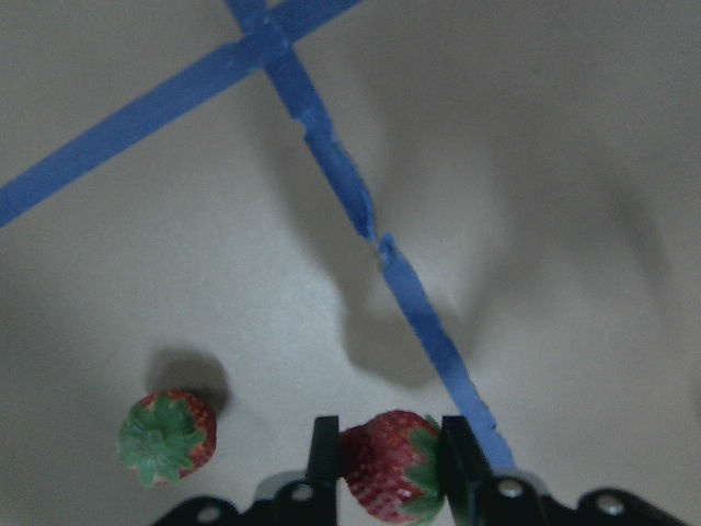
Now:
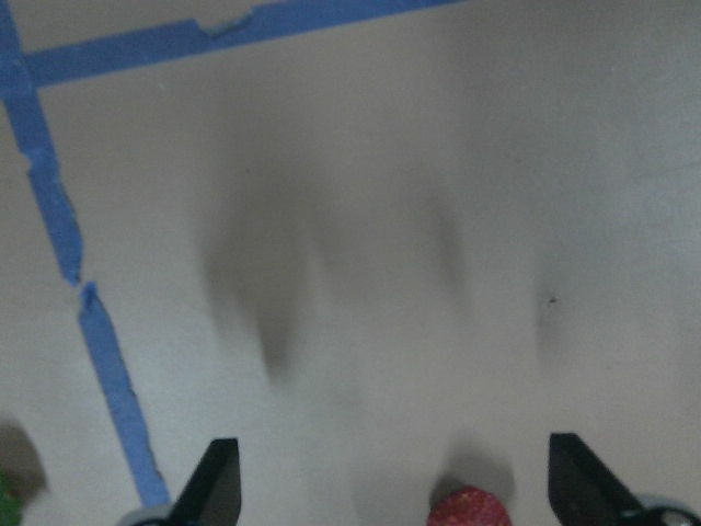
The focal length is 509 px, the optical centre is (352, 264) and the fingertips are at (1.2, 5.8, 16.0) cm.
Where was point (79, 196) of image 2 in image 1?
[357, 150]
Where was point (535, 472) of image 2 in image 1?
out of view
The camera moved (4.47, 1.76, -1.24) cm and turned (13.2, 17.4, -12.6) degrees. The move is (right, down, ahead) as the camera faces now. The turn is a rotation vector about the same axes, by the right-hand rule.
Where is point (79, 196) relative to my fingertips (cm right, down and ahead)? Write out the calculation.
In image 1: (357, 150)
Lens distortion: small
With the camera's turn undone = (357, 150) rotated by (-13.2, -17.4, 12.6) degrees = (213, 254)
Shift in x = 213 - 79 = 134 px
Pixels from centre = 213 - 352 = -139 px
Depth = (focal length × move right - pixels from centre × move ahead) / shift = (509 × 4.47 - (-139) × (-1.24)) / 134 = (2275.23 - 172.36) / 134 = 2102.87 / 134 = 15.7 cm
Right of the camera = (x - centre x) × depth / focal length = (79 - 352) × 15.7 / 509 = -8.4 cm
Down from the camera = (y - centre y) × depth / focal length = (196 - 264) × 15.7 / 509 = -2.1 cm
From the fingertips = (right, down, depth) - fingertips = (-8.4, -2.1, 15.7) - (1.2, 5.8, 16.0) = (-9.6, -7.9, -0.3) cm
Is that point where the fingertips would close? no
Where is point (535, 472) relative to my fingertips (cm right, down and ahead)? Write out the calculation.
In image 1: out of view, so can't triangulate
Estimated depth ≈ 20.0 cm
Right of the camera = (x - centre x) × depth / focal length = (535 - 352) × 20.0 / 509 = 7.2 cm
Down from the camera = (y - centre y) × depth / focal length = (472 - 264) × 20.0 / 509 = 8.2 cm
From the fingertips = (right, down, depth) - fingertips = (7.2, 8.2, 20.0) - (1.2, 5.8, 16.0) = (6.0, 2.4, 4.0) cm
Is that point where the fingertips would close? no
